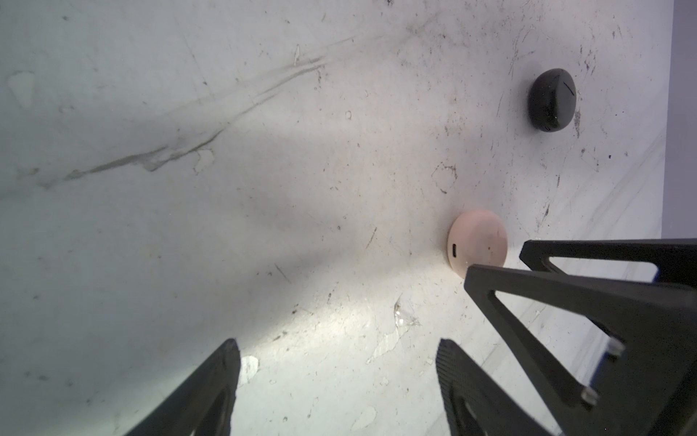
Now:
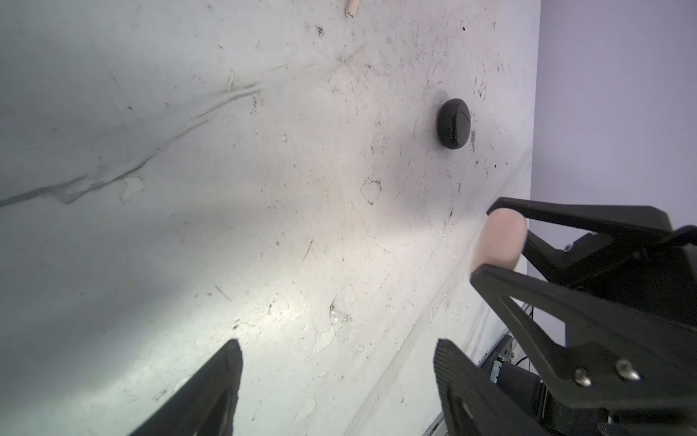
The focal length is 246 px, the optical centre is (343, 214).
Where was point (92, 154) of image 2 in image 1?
[173, 126]
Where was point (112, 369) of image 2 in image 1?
[181, 335]
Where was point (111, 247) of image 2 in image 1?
[184, 216]
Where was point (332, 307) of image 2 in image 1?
[397, 307]
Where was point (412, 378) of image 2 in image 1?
hidden
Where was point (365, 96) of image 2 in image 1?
[438, 70]
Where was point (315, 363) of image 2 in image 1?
[376, 367]
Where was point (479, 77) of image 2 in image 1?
[586, 45]
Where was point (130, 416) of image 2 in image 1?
hidden
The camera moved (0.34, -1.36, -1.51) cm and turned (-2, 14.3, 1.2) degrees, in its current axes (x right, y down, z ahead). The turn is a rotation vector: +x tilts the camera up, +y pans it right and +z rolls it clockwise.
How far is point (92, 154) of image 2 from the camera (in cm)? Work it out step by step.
In image 1: (173, 126)
Lens distortion: small
With the camera's turn undone = (173, 126) rotated by (2, -14.3, -1.2) degrees = (54, 97)
Disparity in y = 97 − 154 = -57 px
Pixels from centre = 97 − 214 = -117 px
Depth = (focal length × move down − pixels from centre × move ahead) / disparity = (246 × (-1.36) − (-117) × (-1.51)) / (-57) = (-334.56 − 176.67) / (-57) = -511.23 / (-57) = 9.0 cm
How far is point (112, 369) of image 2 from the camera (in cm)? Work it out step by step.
In image 1: (181, 335)
Lens distortion: small, but non-square pixels can throw off triangulation
Estimated depth ≈ 10.1 cm
